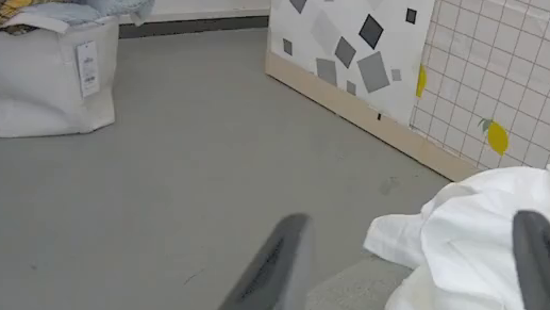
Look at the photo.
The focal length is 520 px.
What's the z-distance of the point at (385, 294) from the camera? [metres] about 0.349 metres
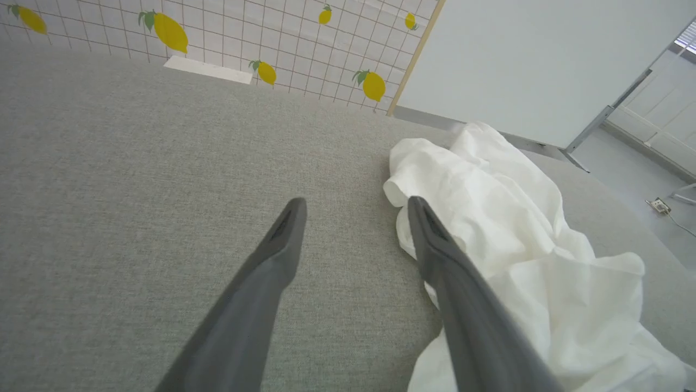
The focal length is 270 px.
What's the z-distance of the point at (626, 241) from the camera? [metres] about 0.357 metres
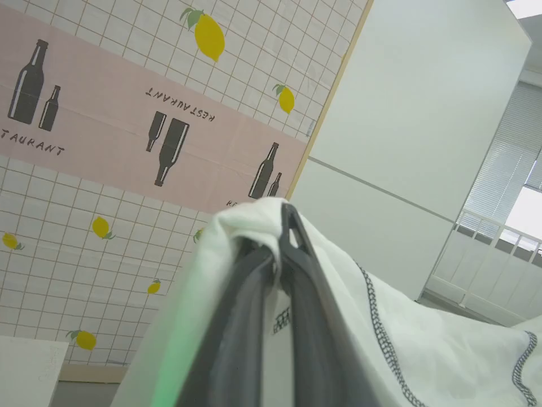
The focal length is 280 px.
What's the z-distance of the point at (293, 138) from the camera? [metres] about 0.842 metres
